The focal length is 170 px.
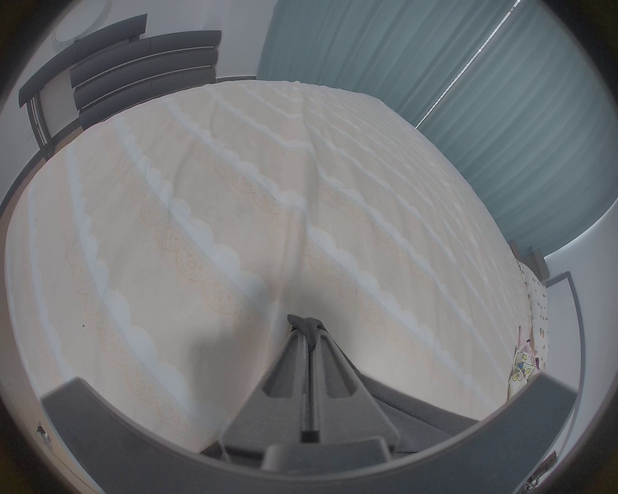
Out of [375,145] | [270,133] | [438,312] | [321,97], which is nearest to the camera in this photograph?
[438,312]

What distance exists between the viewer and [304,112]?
253 mm

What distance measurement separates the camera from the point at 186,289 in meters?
0.089

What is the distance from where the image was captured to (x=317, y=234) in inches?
5.57

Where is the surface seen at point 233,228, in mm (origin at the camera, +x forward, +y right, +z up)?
(118, -56, 14)

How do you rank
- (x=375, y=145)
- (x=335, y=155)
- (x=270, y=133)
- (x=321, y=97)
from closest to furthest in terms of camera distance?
(x=270, y=133)
(x=335, y=155)
(x=375, y=145)
(x=321, y=97)

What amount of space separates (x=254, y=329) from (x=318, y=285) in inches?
2.13

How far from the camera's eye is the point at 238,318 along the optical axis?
9.3 centimetres

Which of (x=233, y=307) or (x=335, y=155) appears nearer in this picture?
(x=233, y=307)

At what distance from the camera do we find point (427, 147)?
55.9 centimetres

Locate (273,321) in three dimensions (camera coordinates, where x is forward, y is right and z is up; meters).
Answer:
(0.099, -0.022, -0.047)

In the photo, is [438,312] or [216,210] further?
[438,312]

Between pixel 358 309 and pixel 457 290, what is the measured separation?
19.3 cm

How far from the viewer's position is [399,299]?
14.5 centimetres

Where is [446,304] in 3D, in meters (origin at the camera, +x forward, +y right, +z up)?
(0.170, 0.177, -0.074)

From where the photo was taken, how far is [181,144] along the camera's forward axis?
0.136 metres

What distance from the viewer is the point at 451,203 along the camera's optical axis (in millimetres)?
331

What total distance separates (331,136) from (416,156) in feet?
1.035

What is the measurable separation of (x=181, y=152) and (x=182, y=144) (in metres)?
0.017

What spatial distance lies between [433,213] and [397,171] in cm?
9.9

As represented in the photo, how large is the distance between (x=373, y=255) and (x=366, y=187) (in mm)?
99

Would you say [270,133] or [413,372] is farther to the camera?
[270,133]

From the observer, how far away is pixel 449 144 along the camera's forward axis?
0.858 meters
